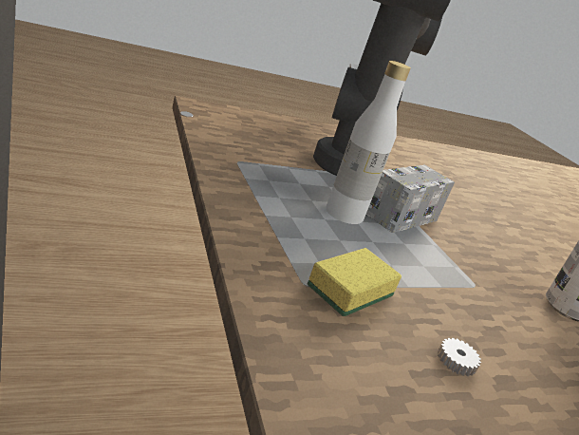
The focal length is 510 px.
**Depth estimate for the box located at 409,198, please. (in cm) No need to be exact. Leave out the unit.**
74

**The sponge located at 353,280 or the bottle located at 367,150: which one is farther away from the camera?**
bottle

**Need depth of the spot at pixel 162,422 from the camera. (in cm) No need to be exact. Leave out the unit.**
142

**Which sits in front relative to the camera, the spot at pixel 364,180 or the spot at pixel 202,304?**
spot at pixel 364,180

**How much is the distance from the box located at 409,198 to the spot at pixel 162,422, in cm? No need to be exact. Leave out the unit.**
104

